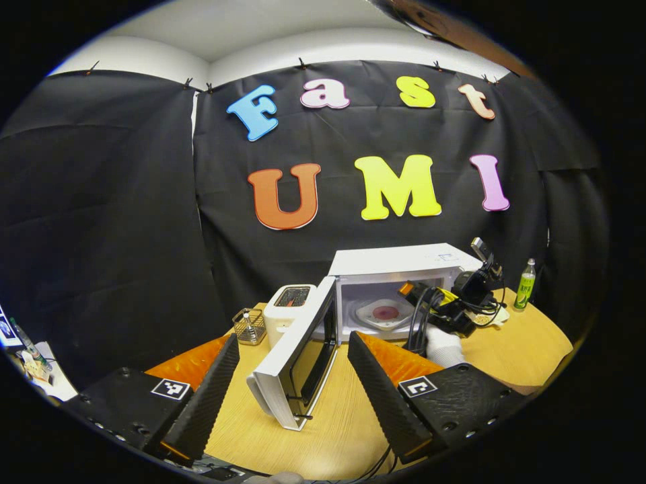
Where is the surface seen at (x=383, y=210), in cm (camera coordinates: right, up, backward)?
(24.0, 14.1, -81.3)

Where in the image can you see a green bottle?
(524, 285)

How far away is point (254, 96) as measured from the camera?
76.3cm

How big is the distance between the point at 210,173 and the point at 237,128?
0.880 feet

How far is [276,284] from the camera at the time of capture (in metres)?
0.841

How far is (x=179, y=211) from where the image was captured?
0.708 m

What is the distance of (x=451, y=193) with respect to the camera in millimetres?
757

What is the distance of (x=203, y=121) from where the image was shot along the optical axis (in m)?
0.751

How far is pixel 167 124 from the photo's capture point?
2.001 ft

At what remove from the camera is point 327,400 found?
0.319m

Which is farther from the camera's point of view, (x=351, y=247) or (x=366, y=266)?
(x=351, y=247)

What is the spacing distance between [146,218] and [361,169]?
2.801 ft

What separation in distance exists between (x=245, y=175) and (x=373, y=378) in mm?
882

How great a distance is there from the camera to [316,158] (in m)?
0.806

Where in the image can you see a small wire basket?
(251,325)

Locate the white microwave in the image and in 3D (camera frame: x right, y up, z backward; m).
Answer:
(402,263), at (0.194, -0.059, -0.499)

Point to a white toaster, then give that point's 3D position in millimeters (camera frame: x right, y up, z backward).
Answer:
[288,310], at (-76, -178, -459)

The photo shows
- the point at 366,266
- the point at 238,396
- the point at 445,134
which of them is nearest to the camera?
the point at 238,396

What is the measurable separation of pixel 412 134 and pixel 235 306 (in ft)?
3.778

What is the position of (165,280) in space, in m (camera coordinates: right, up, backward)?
(-0.588, -0.167, -0.642)

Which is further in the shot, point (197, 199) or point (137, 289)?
point (197, 199)
